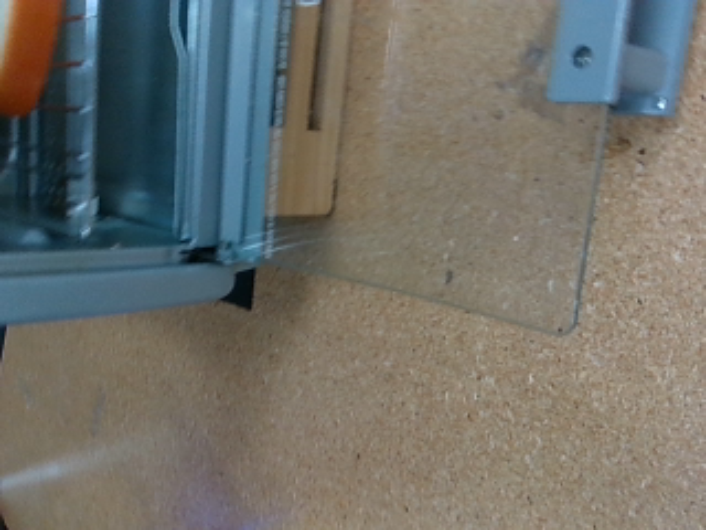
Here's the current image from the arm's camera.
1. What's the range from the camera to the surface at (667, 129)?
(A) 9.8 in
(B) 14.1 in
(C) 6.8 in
(A) 9.8 in
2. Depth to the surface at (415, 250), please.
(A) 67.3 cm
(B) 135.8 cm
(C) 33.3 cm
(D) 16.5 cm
(C) 33.3 cm
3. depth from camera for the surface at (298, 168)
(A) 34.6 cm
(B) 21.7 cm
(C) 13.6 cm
(A) 34.6 cm
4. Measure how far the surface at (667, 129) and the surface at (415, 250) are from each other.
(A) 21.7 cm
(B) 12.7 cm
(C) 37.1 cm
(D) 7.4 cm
(B) 12.7 cm
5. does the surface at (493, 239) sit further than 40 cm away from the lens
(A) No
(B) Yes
(A) No
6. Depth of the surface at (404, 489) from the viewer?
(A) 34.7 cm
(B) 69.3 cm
(A) 34.7 cm
